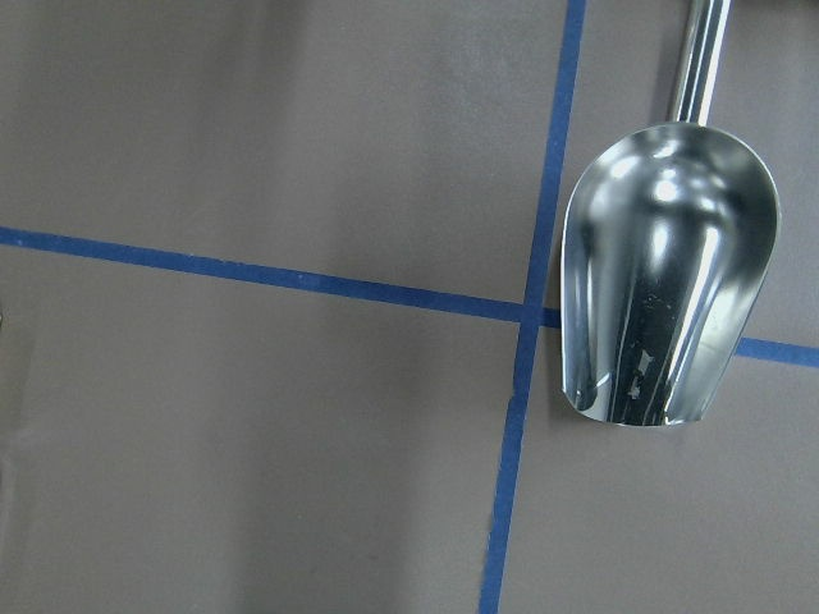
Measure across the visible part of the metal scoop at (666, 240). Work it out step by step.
True size ≈ 19.3 cm
Opposite edges: (611, 422), (715, 81)
Size in pixels = √((715 - 611)² + (422 - 81)²) = 357 px
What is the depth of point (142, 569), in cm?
31.7
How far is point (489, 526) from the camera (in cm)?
30.9
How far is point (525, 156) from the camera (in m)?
0.323
